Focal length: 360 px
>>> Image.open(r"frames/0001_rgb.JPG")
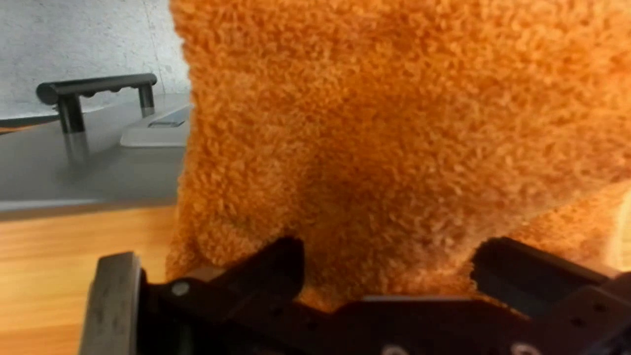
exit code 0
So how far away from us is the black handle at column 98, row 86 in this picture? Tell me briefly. 30.2 cm, roughly.
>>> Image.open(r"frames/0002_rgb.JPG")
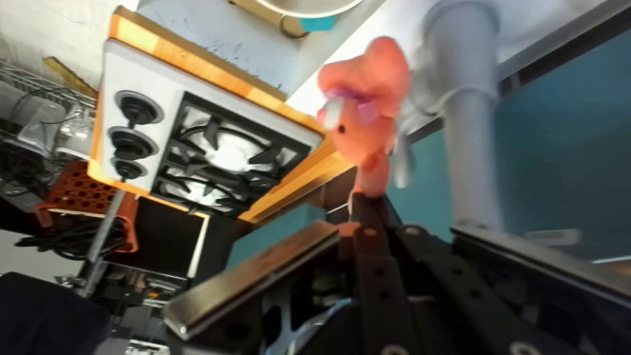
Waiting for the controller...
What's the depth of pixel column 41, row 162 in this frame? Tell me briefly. Somewhere near 119.8 cm.
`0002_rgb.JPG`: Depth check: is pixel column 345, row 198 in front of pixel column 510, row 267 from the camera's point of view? no
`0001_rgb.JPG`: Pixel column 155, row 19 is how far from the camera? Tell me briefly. About 61.9 cm.
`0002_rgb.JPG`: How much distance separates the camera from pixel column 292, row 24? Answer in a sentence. I'd estimate 38.2 cm.
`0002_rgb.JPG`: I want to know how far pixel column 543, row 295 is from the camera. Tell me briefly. Estimated at 10.3 cm.
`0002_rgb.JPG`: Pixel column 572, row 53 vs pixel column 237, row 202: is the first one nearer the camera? yes
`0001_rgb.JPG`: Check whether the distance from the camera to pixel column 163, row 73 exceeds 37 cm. yes
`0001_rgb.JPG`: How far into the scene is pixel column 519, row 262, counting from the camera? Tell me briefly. Depth: 10.8 cm.
